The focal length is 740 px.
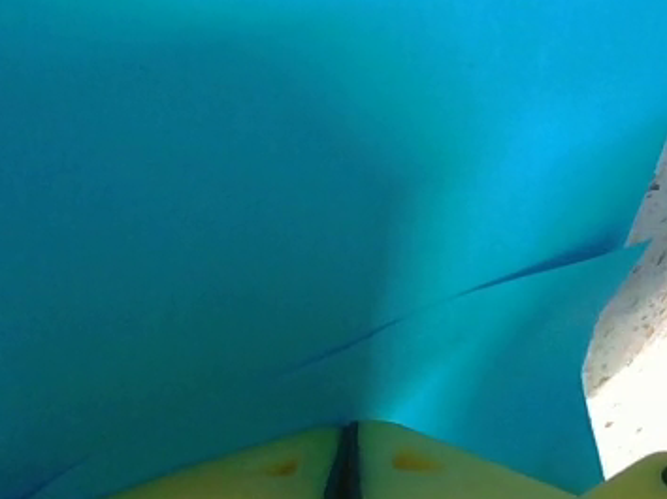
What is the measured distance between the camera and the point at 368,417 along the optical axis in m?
0.094

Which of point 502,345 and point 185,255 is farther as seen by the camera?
point 502,345

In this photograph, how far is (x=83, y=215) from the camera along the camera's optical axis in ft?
0.179

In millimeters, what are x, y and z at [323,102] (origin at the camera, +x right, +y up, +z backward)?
(-1, 13, -62)

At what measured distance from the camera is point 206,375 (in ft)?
0.238

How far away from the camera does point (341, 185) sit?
0.227 feet

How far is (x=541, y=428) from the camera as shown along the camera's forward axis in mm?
127

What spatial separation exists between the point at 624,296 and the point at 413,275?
6.0 centimetres

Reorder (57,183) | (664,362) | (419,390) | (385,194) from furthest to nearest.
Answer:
1. (664,362)
2. (419,390)
3. (385,194)
4. (57,183)

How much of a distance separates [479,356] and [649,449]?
11.5cm

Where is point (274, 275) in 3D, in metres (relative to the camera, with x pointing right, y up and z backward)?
(-0.006, -0.002, -0.070)

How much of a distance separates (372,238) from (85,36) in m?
0.038

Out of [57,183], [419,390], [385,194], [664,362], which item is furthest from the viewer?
[664,362]

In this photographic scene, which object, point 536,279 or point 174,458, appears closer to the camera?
point 174,458

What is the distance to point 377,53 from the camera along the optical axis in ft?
0.206

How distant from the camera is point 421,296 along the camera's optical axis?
0.087 m

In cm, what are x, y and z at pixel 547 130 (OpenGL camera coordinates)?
(2.5, 1.4, -8.5)

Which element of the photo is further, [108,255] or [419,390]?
[419,390]

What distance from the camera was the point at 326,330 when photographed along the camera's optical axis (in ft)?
0.262

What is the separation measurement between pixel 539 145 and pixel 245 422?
0.046 meters

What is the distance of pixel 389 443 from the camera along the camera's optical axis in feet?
0.271

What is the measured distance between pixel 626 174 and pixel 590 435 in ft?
0.182

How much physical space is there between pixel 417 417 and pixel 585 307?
3.4 cm
